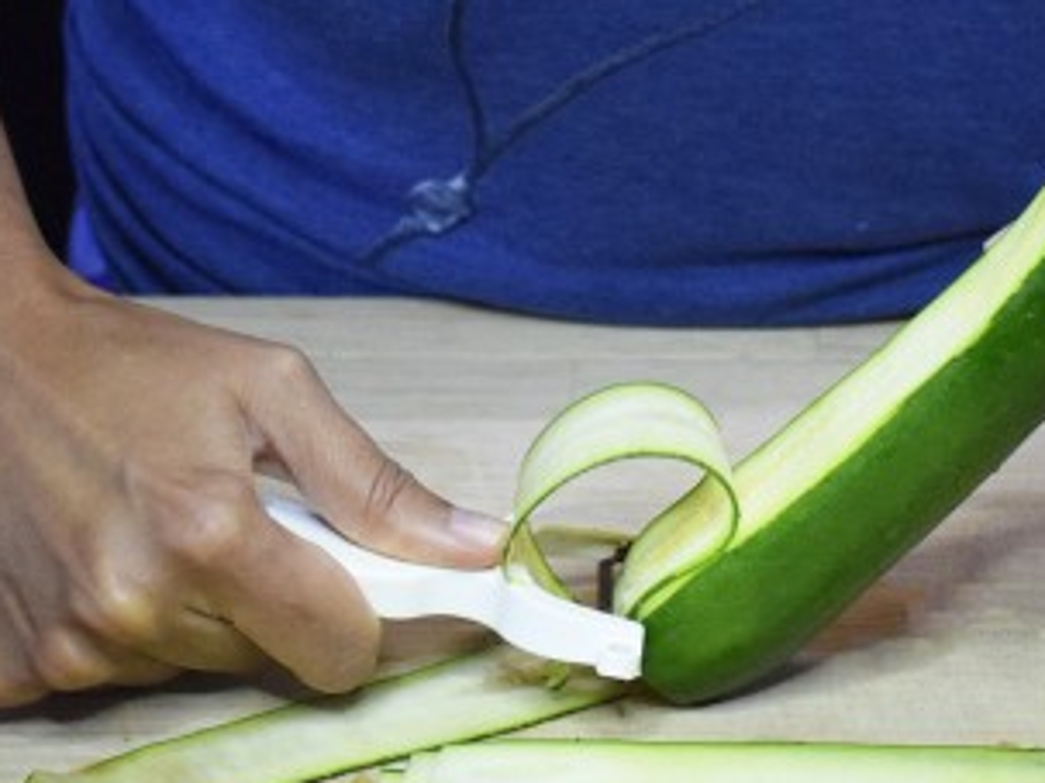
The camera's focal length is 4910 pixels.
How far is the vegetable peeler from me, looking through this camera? It's 101.9 cm away.
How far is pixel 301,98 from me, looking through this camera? It's 120.7 cm away.
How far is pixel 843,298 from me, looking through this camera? It's 119.7 cm away.
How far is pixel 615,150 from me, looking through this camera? It's 118.4 cm away.
